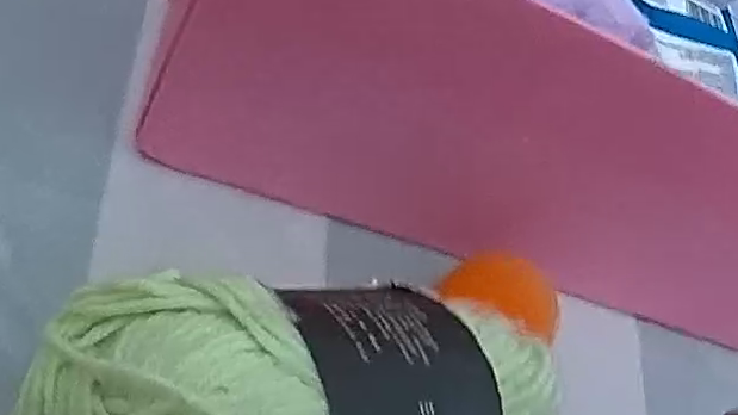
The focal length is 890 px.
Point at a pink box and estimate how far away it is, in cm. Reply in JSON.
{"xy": [332, 69], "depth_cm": 22.2}
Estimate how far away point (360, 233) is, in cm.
28.8
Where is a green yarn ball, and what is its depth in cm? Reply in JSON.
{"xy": [173, 397], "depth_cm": 13.5}
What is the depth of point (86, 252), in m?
0.247
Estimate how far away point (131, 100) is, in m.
0.276
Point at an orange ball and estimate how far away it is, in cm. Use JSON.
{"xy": [531, 290], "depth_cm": 25.9}
